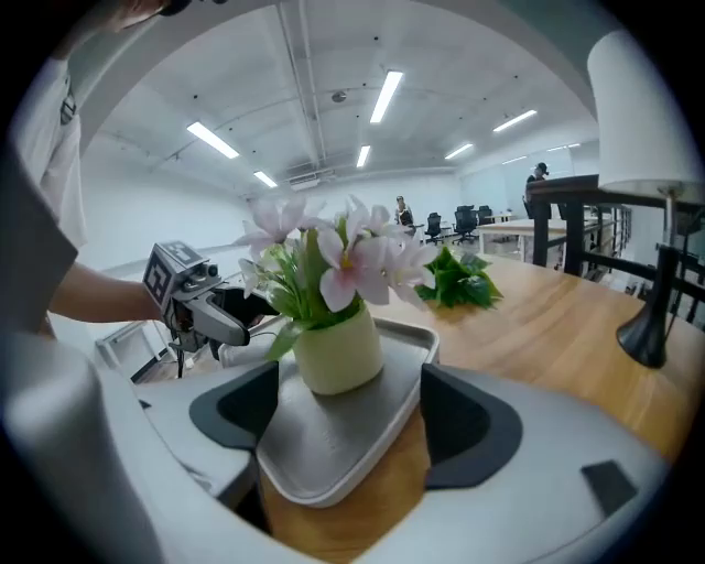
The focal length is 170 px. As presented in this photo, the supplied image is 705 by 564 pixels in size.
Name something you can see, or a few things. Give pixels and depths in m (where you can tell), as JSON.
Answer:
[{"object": "tray", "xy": [358, 435]}, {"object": "pot", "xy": [337, 354], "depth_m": 0.150}]

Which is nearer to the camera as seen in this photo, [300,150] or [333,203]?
[300,150]

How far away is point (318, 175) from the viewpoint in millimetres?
4496

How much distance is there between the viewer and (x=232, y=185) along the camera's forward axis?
3.723 meters

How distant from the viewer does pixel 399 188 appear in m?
4.889

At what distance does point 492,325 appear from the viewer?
0.687 feet

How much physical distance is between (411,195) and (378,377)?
589.4 cm

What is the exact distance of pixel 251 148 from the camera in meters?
2.636

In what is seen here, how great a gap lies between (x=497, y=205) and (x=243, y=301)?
20.317ft

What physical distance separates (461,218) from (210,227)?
21.880ft

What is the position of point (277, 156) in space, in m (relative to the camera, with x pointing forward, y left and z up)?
(3.371, 1.888, 3.098)

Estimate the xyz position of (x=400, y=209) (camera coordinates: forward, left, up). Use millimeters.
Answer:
(3633, -1123, 1662)

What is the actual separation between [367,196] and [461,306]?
5396 mm

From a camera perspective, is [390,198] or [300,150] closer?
[300,150]

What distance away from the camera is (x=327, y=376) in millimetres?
154

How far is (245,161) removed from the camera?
2970mm

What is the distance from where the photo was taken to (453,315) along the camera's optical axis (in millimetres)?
264

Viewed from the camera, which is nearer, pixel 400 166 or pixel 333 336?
pixel 333 336
